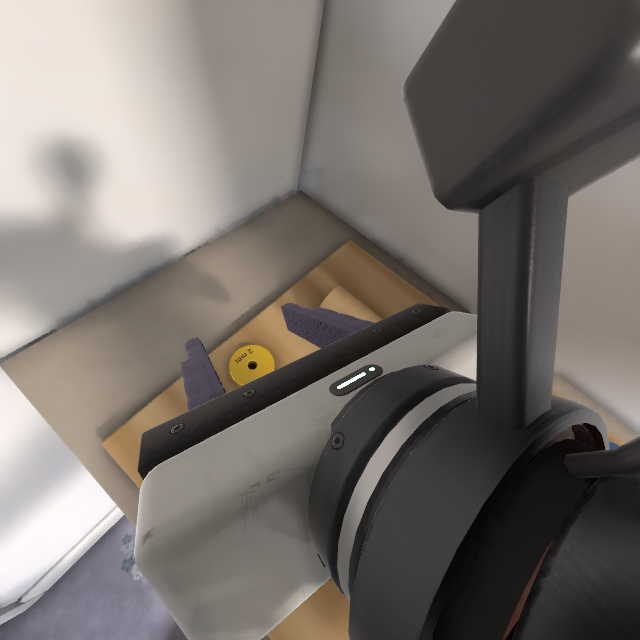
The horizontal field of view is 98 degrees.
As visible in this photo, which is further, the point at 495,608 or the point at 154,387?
the point at 154,387

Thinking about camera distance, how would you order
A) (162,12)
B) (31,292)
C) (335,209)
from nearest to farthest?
(162,12)
(31,292)
(335,209)

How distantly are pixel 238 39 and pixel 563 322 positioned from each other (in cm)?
44.7

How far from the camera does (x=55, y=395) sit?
0.814ft

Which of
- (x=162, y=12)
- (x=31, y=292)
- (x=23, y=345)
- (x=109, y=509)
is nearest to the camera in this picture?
(x=162, y=12)

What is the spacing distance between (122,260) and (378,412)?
332 mm

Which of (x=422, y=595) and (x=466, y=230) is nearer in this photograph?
(x=422, y=595)

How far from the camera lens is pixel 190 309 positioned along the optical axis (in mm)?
315

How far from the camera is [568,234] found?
277 millimetres

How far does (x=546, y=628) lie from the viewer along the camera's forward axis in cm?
3.3

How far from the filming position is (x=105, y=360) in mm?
271

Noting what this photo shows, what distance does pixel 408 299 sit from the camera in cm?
36.9

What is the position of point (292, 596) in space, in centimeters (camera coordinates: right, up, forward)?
(-0.7, -7.1, 7.2)

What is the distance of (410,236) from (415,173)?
0.082 meters

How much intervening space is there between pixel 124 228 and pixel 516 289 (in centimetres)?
33.2

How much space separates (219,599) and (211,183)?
0.355 metres

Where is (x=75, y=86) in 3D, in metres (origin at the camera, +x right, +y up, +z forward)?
(-0.161, 0.154, 0.184)

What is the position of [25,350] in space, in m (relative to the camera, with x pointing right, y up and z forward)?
(-0.276, -0.029, 0.261)

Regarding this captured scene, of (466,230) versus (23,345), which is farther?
(466,230)

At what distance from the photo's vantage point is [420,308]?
5.27 inches

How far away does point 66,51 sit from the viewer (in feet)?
0.560

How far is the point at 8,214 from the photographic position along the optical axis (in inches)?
7.82

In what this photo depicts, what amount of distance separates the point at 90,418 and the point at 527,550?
1.031 ft
